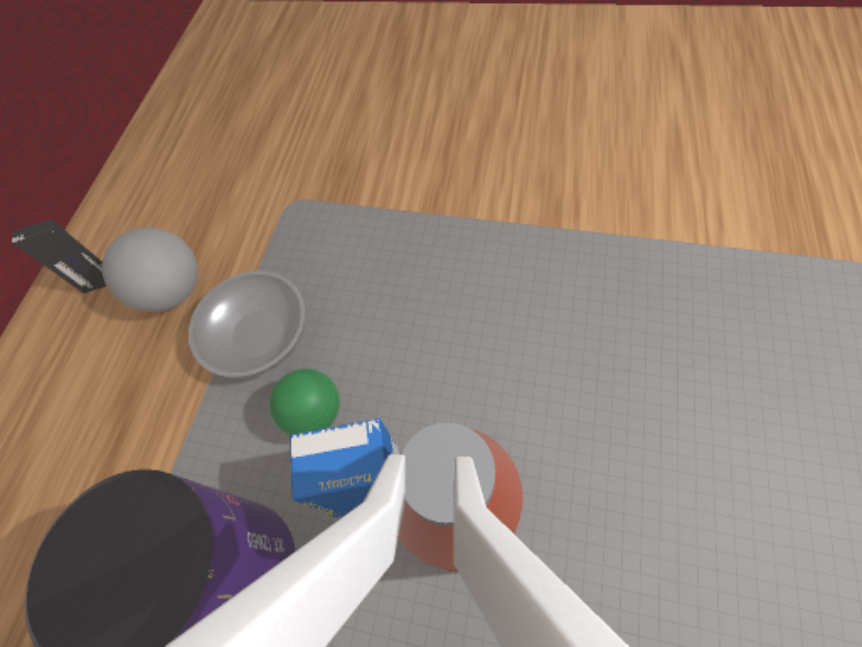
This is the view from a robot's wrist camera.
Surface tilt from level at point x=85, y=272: 90°
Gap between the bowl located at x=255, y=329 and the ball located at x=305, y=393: 15 millimetres
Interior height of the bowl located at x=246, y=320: 19 millimetres
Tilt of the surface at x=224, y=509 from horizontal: 90°
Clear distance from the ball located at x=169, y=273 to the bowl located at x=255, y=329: 14 millimetres
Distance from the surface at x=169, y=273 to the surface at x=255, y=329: 67 millimetres
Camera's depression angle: 63°
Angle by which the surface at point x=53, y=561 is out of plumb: 90°
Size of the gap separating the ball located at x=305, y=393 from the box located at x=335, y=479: 16 millimetres
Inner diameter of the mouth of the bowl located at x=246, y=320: 75 millimetres
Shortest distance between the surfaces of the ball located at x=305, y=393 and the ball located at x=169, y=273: 106 millimetres
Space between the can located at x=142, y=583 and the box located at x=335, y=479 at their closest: 26 millimetres
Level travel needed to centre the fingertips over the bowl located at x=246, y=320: 195 millimetres
